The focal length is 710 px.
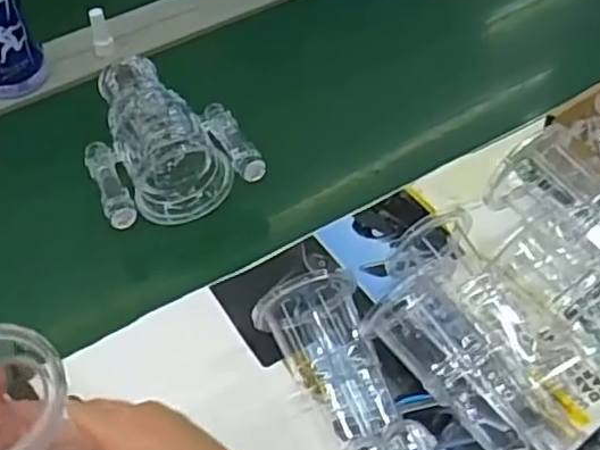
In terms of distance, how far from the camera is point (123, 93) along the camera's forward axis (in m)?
0.619

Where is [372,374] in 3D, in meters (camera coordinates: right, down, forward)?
(0.044, 0.093, 0.450)

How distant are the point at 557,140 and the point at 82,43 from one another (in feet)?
1.602

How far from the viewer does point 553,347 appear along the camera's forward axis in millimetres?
498

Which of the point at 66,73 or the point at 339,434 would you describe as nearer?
the point at 339,434

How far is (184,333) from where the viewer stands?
0.516 metres

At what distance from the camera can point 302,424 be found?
457 millimetres

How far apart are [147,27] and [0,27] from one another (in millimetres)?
166

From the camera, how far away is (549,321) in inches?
19.67

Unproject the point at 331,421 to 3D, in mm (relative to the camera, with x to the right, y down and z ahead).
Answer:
(18, 120, 440)

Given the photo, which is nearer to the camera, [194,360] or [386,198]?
[194,360]

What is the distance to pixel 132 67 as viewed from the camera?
2.111 ft

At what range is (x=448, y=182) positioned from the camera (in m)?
0.583

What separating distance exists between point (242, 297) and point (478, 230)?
18.5cm

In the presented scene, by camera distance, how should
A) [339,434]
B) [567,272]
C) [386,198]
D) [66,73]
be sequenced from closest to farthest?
[339,434], [567,272], [386,198], [66,73]

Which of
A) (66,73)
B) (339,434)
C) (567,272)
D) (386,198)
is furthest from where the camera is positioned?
(66,73)

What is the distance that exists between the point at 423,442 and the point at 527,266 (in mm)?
157

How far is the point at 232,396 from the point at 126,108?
25.6cm

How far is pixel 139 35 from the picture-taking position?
29.33 inches

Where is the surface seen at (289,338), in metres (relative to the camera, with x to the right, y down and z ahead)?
(-0.008, 0.074, 0.469)

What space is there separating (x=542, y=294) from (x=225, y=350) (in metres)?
0.224

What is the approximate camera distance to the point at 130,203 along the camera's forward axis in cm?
53.8
